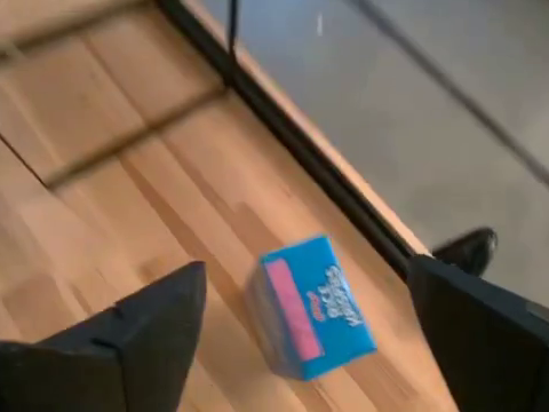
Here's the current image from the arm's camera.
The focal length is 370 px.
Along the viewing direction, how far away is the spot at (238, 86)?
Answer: 1.3 ft
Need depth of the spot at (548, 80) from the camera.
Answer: 5.5 ft
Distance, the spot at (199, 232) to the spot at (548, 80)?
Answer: 6.4 ft
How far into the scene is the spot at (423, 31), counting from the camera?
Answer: 5.4 ft
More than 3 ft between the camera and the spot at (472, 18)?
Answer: yes
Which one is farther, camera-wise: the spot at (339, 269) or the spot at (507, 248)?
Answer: the spot at (507, 248)
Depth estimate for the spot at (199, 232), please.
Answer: 1.1 ft
